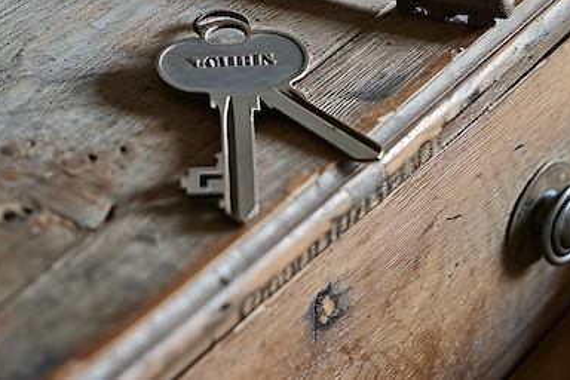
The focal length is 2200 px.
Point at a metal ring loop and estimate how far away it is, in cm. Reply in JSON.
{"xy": [221, 23], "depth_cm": 55.4}
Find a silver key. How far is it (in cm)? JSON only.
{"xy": [241, 98], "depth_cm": 52.0}
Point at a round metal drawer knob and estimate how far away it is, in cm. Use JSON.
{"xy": [551, 218], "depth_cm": 59.6}
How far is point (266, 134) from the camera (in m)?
0.516
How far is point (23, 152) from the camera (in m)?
0.511
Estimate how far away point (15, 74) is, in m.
0.537
